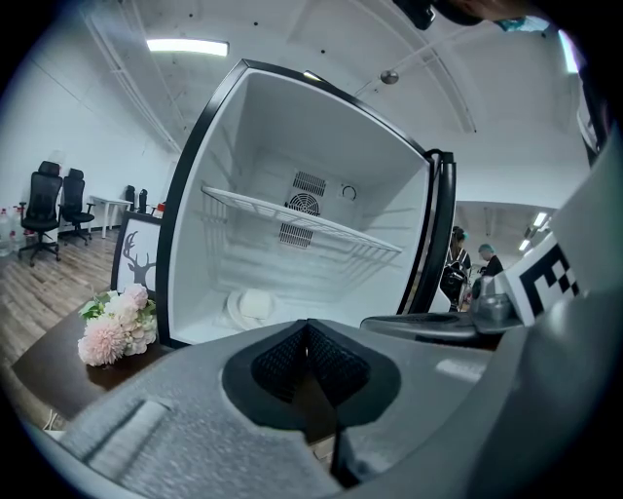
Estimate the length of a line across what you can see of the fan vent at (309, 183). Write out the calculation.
True size ≈ 8.3 cm
Endpoints: (295, 178), (324, 188)
Apparent size = sqrt((324 - 295)^2 + (188 - 178)^2) = 31 px
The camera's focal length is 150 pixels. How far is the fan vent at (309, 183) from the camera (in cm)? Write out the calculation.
Distance = focal length * true size / apparent size = 150 * 8.3 / 31 = 40.2 cm
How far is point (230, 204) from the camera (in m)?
0.252
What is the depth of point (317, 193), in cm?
39.4
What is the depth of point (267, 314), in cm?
26.4
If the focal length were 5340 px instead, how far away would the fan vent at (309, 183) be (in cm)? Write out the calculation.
Distance = focal length * true size / apparent size = 5340 * 8.3 / 31 = 1429.7 cm
